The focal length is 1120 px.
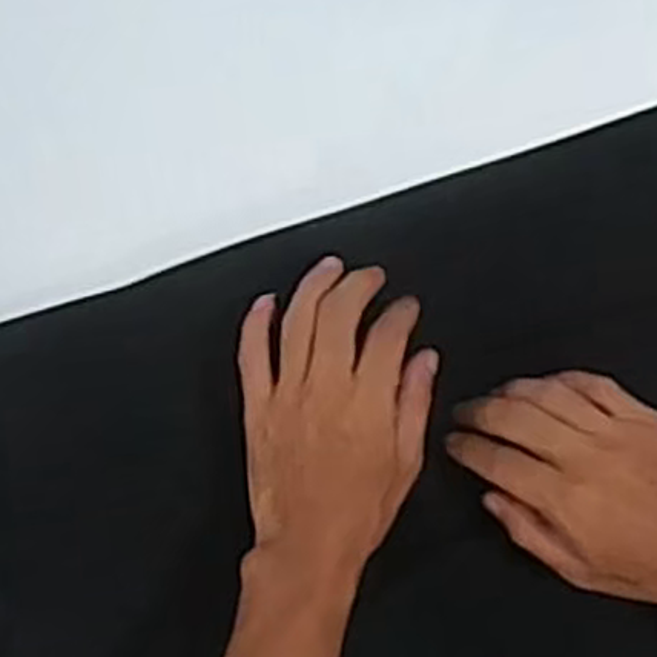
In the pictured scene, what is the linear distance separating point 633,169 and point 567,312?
3.53 inches

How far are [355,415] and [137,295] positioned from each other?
0.16 meters

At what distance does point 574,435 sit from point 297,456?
13.9 centimetres

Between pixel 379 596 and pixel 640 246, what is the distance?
0.842ft

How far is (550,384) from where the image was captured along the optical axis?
1.891ft

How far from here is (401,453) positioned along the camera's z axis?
1.880 ft

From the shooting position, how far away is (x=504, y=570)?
2.131 feet

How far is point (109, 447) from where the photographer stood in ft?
2.08

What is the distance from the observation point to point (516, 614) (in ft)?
2.12

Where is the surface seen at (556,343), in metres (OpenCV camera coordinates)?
(0.135, 0.009, 0.658)

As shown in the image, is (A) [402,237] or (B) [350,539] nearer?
(B) [350,539]

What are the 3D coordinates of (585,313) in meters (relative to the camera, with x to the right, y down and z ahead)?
(0.152, -0.008, 0.660)

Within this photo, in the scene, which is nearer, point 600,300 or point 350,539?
point 350,539

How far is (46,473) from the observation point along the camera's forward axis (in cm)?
64.7

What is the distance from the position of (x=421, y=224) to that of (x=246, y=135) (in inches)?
5.10

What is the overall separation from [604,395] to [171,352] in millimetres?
241

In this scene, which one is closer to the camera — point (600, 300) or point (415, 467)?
point (415, 467)

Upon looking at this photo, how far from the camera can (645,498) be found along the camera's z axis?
0.53 meters

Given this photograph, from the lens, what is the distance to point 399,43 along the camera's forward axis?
69.0 centimetres

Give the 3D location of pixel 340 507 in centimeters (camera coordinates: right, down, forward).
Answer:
(0.6, 8.9, 54.9)

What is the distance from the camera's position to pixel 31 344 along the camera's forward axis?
2.138 ft
